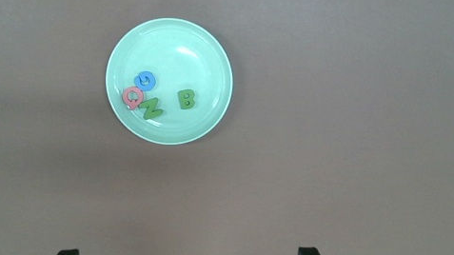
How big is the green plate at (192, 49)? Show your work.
Real size ≈ 20.1 cm
Opposite edges: (169, 18), (169, 145)
Size in the image = 145 − 18 = 127 px
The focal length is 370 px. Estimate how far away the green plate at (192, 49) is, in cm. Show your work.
Distance from the camera = focal length × real size / size in the image = 370 × 20.1 / 127 = 58.6 cm
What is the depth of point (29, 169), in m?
0.631
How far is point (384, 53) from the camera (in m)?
0.595
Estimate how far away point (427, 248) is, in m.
0.662
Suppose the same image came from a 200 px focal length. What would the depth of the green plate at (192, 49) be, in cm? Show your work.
Distance from the camera = focal length × real size / size in the image = 200 × 20.1 / 127 = 31.7 cm
